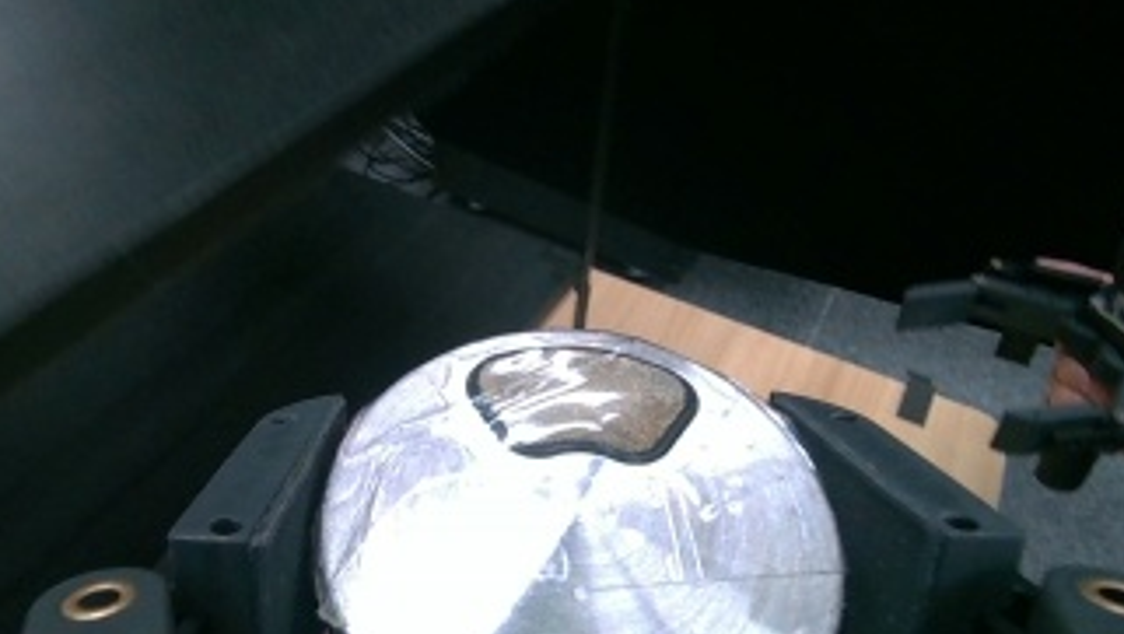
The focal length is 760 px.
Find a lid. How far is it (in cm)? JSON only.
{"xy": [576, 579], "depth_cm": 7.2}
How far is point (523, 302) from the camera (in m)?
0.480
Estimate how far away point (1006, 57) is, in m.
0.951
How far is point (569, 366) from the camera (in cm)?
9.3
